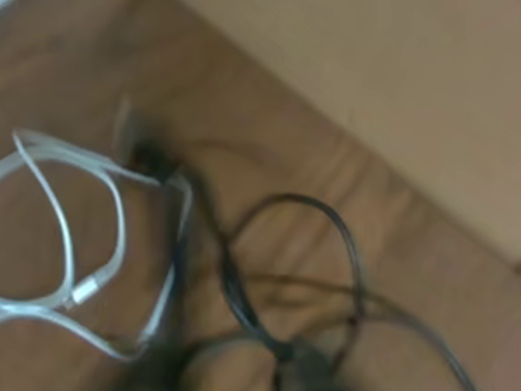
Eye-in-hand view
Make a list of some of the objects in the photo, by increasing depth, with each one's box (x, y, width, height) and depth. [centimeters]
black cable: [181, 167, 112, 194]; 36.3 cm
black cable: [229, 193, 137, 179]; 36.6 cm

